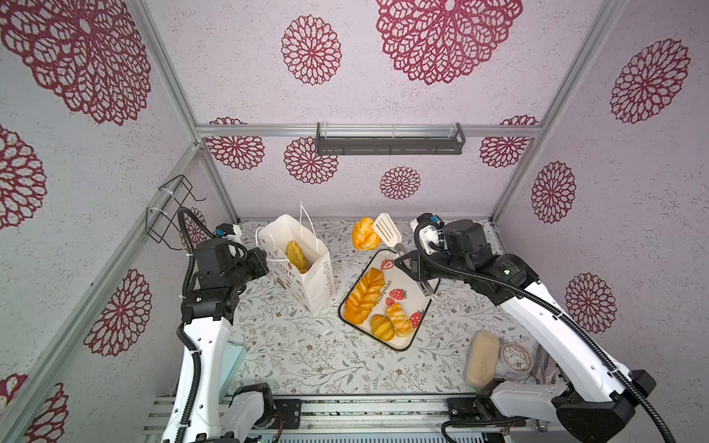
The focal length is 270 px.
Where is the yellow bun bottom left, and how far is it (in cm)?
(382, 327), 87.2 cm
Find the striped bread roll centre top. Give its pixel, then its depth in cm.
(296, 257), 95.5 cm
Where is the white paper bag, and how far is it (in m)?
(292, 249), 0.963 m
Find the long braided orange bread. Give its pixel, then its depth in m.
(362, 300), 0.955 m
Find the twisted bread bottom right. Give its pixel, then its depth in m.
(402, 326), 0.882 m
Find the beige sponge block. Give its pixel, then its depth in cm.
(482, 363), 80.4 cm
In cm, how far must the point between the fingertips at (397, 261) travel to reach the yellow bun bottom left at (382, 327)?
28.7
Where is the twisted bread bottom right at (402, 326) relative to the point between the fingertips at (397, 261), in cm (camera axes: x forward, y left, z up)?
19.2, -4.7, -21.9
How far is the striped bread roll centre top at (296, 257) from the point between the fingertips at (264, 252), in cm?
21.6
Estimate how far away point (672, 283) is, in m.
0.587
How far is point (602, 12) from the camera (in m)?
0.707
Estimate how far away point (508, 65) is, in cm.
81.5
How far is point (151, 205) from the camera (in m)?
0.754
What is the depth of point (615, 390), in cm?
38.3
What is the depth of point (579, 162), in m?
0.822
